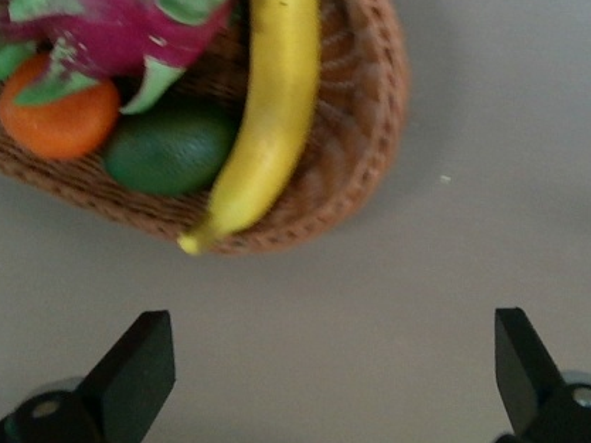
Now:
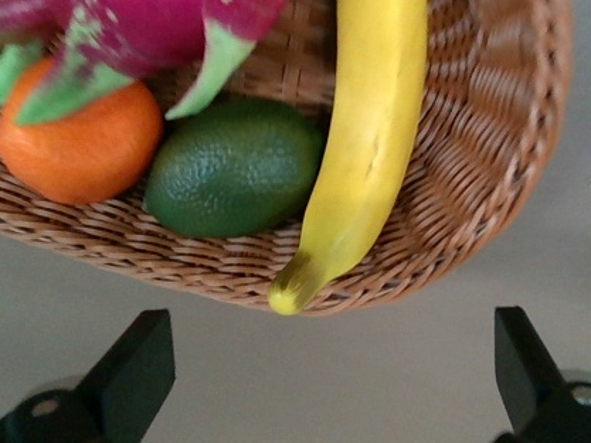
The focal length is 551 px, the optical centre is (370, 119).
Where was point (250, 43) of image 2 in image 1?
[179, 69]
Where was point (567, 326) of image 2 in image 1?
[420, 281]
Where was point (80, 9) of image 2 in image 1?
[61, 38]
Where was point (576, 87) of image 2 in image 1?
[437, 109]
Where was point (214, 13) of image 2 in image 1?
[151, 52]
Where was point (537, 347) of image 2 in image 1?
on the gripper
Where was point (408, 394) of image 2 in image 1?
[300, 318]
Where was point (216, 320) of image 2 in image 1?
[159, 249]
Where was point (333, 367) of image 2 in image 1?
[246, 293]
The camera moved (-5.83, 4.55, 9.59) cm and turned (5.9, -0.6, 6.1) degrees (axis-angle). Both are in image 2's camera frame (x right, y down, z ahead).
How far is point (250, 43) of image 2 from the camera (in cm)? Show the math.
Match in image 1: (179, 69)
Lens distortion: small
With the camera's turn undone = (179, 69) rotated by (-5.9, 0.6, -6.1) degrees = (185, 146)
Parallax in y = 146 - 43 = 103 px
Pixels from centre = 146 - 119 = 27 px
Depth = (focal length * move down - pixels from centre * move ahead) / parallax = (551 * 4.55 - 27 * 9.59) / 103 = (2507.05 - 258.93) / 103 = 2248.12 / 103 = 21.8 cm
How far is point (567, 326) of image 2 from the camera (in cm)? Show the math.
Match in image 1: (420, 281)
Lens distortion: small
With the camera's turn undone = (420, 281) rotated by (-5.9, 0.6, -6.1) degrees = (448, 338)
Parallax in x = 448 - 567 = -119 px
Pixels from centre = 448 - 370 = 78 px
Depth = (focal length * move right - pixels from centre * move ahead) / parallax = (551 * (-5.83) - 78 * 9.59) / (-119) = (-3212.33 - 748.02) / (-119) = -3960.35 / (-119) = 33.3 cm
